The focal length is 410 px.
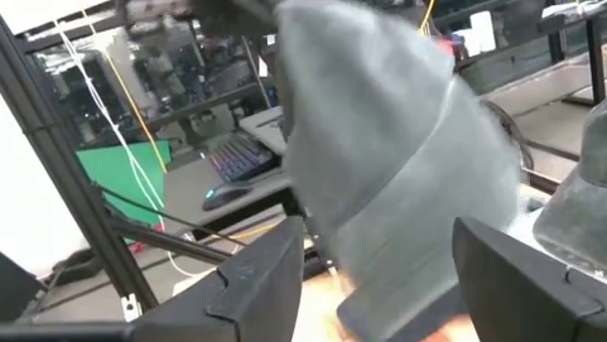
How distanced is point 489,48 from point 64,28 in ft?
10.60

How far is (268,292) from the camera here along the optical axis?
0.238 ft

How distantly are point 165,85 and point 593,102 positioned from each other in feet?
11.95

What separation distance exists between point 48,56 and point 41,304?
195.1 centimetres

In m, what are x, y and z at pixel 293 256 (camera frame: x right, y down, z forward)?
(-0.002, 0.018, 0.089)

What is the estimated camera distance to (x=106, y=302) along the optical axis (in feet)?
9.76

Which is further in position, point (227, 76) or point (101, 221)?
point (227, 76)

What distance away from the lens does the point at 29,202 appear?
3.40m

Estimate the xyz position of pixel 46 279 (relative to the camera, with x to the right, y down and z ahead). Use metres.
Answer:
(-2.044, 0.866, 3.486)

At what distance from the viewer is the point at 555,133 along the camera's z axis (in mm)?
2857

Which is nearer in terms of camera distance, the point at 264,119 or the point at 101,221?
the point at 101,221

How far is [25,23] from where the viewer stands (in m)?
3.35

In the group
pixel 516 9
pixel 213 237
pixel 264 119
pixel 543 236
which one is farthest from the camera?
pixel 516 9

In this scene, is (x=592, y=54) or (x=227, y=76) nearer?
(x=592, y=54)

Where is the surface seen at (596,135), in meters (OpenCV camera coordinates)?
(0.274, -0.033, 0.353)

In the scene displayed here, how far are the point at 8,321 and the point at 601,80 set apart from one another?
15.166 ft

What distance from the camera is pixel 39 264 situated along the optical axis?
3.47 m

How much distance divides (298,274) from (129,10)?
0.963 ft

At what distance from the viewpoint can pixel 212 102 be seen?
3.85 metres

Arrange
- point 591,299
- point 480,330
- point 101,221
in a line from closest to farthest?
point 591,299 → point 480,330 → point 101,221

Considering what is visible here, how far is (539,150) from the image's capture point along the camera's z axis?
2.71 meters

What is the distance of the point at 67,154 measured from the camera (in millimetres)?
631

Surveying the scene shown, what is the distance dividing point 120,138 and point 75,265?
1.10 m
